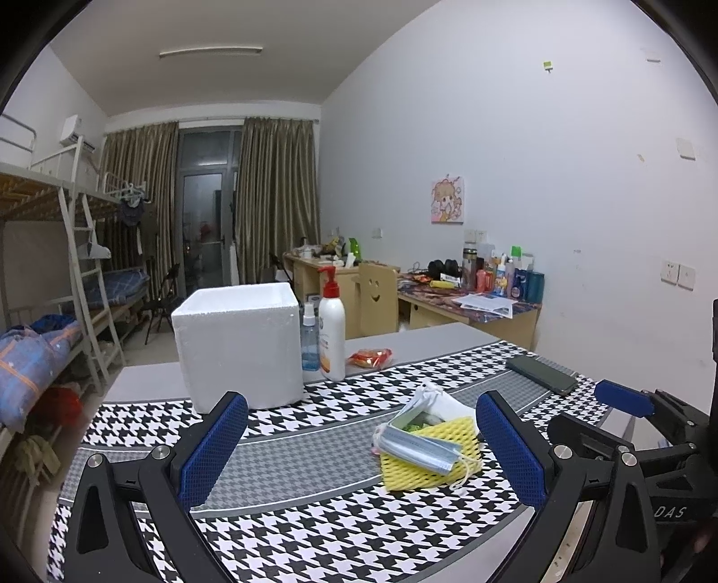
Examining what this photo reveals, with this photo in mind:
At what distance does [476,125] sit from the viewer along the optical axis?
1.280 meters

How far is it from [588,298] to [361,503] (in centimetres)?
123.4

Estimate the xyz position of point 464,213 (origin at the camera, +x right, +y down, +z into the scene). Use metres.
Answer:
(0.628, -0.600, 1.527)

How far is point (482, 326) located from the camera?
2.915 ft

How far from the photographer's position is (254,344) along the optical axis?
1.141ft

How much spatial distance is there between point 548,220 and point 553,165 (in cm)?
28.6

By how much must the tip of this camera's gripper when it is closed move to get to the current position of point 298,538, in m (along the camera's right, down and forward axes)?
(-0.057, 0.173, 0.054)

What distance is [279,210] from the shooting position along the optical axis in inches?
140.55

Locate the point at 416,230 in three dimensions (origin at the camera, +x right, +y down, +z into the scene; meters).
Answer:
(0.411, -0.606, 1.972)

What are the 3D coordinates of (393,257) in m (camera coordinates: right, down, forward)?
(0.272, -0.462, 2.288)

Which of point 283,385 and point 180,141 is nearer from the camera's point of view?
point 283,385

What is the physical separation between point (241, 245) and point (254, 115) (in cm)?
195.9

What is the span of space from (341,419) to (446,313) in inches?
27.85

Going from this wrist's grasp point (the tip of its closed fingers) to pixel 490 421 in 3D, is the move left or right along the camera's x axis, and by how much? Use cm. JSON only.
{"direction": "right", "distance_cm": 5.0}

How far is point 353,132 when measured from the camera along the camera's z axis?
263.6 centimetres

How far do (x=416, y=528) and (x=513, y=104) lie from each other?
1.750m

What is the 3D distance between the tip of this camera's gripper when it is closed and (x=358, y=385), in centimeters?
35.3

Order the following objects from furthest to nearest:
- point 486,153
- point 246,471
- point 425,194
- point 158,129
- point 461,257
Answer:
point 158,129 → point 425,194 → point 461,257 → point 486,153 → point 246,471

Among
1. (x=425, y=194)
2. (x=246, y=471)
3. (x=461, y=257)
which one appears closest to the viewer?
(x=246, y=471)

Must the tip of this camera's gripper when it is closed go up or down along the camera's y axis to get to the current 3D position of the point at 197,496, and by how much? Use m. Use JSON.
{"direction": "down", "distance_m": 0.022}

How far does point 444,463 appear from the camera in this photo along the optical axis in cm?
24.1

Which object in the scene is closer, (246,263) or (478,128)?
(478,128)

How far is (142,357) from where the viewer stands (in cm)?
193.6

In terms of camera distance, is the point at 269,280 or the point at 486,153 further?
the point at 269,280

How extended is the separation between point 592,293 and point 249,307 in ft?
4.203

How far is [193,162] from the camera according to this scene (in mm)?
2965

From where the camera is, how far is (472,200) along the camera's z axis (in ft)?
4.765
